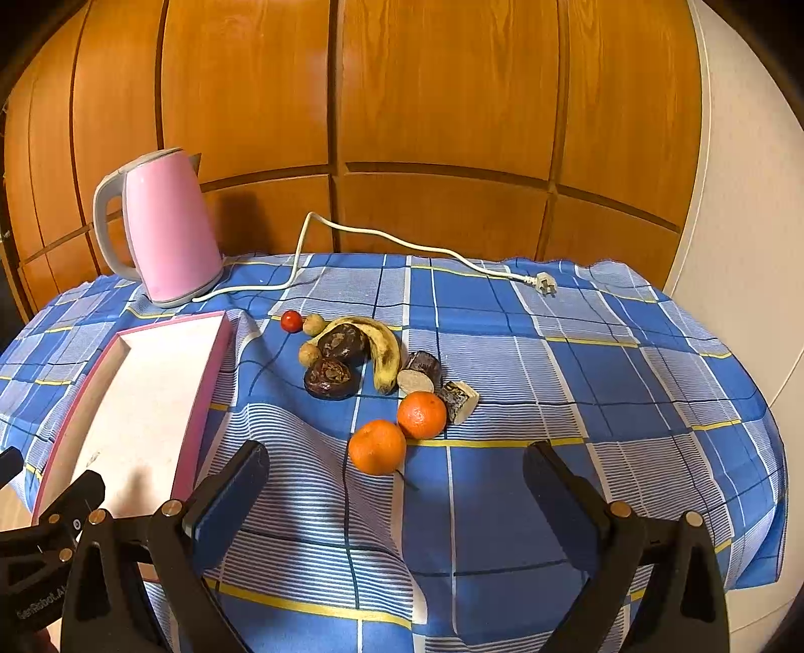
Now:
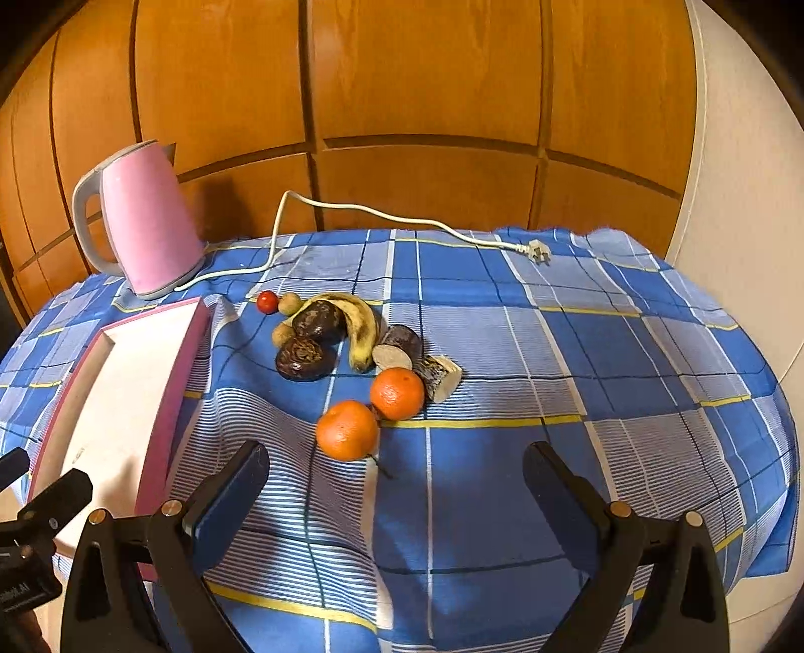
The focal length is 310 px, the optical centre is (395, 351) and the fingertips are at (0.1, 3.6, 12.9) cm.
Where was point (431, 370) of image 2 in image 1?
[453, 395]
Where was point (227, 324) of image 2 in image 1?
[253, 340]
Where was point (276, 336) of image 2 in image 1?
[303, 355]
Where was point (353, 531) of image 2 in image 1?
[386, 538]
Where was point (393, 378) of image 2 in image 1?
[421, 402]
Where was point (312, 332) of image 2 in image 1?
[339, 354]
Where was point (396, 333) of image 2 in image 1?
[420, 359]
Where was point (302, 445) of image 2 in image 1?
[334, 460]
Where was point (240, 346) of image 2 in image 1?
[267, 363]
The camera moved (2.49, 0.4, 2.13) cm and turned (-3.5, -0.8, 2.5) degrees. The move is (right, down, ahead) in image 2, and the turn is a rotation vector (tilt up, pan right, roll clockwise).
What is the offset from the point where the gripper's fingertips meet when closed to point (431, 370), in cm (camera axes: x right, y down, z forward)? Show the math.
Match in image 1: (453, 395)
Lens distortion: small
Corrected for the turn = (453, 395) rotated by (3.5, 0.8, -2.5) degrees = (459, 373)
Shift in x = 459 - 431 = 28 px
Pixels from centre = 459 - 395 = 64 px
Depth = (focal length * move right - pixels from centre * move ahead) / shift = (310 * 2.49 - 64 * 2.13) / 28 = (771.9 - 136.32) / 28 = 635.58 / 28 = 22.7 cm
Right of the camera = (x - centre x) * depth / focal length = (431 - 395) * 22.7 / 310 = 2.6 cm
Down from the camera = (y - centre y) * depth / focal length = (370 - 351) * 22.7 / 310 = 1.4 cm
From the fingertips = (right, down, depth) - fingertips = (2.6, 1.4, 22.7) - (0.1, 3.6, 12.9) = (2.5, -2.2, 9.8) cm
Between the fingers? no
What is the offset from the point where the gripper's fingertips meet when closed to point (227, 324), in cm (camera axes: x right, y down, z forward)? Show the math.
Match in image 1: (253, 340)
Lens distortion: too large to triangulate
Depth ≈ 28.6 cm
Right of the camera ≈ -17.3 cm
Down from the camera ≈ -2.8 cm
From the fingertips = (right, down, depth) - fingertips = (-17.3, -2.8, 28.6) - (0.1, 3.6, 12.9) = (-17.4, -6.4, 15.7) cm
Between the fingers? no
